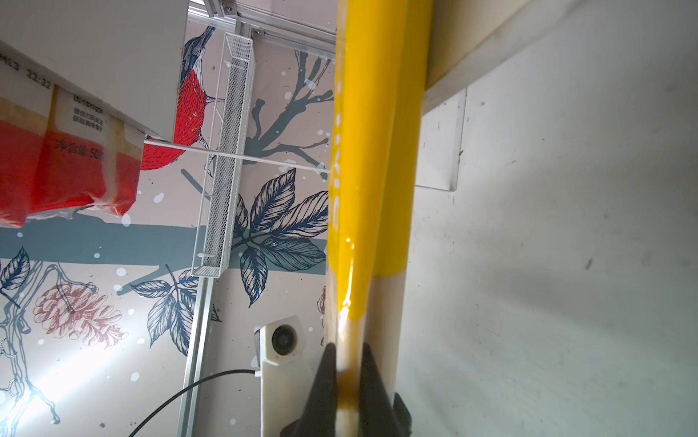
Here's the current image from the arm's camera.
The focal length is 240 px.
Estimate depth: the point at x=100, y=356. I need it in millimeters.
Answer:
509
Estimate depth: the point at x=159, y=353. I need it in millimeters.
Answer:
534
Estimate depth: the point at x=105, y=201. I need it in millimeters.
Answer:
176
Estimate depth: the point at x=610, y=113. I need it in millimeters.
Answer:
169
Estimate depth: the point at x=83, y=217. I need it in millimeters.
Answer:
510
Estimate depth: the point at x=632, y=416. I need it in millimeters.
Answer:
143
